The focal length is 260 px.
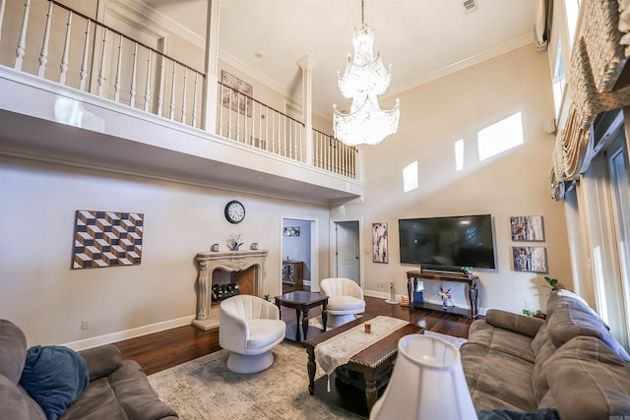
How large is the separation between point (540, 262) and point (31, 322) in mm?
7526

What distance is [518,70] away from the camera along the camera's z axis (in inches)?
193

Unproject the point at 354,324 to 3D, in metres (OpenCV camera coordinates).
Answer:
(0.49, 1.41, 3.21)

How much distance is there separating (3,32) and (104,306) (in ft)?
12.0

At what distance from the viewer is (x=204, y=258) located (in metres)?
4.63

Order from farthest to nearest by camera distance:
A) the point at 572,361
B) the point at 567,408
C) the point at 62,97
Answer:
the point at 62,97
the point at 572,361
the point at 567,408

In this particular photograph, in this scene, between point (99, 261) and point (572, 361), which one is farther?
point (99, 261)

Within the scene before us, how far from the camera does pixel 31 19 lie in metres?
3.33

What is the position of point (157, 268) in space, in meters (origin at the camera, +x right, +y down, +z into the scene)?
(-2.56, 0.95, 4.22)

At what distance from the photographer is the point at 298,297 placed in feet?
13.5

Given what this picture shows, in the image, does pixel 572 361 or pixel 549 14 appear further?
pixel 549 14

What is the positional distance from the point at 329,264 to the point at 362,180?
2520 mm

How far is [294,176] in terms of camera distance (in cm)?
492

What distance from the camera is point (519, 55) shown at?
4.89 meters

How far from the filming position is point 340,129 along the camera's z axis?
375 centimetres

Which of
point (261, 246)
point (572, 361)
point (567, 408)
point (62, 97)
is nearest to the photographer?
point (567, 408)

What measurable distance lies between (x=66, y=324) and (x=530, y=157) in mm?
7675

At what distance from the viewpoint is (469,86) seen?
17.9 feet

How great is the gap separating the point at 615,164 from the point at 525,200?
110 inches

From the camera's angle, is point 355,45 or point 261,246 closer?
point 355,45

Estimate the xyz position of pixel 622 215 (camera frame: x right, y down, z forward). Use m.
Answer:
(2.56, 0.05, 2.15)

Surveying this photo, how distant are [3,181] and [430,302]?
7146 mm

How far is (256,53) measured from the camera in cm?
537
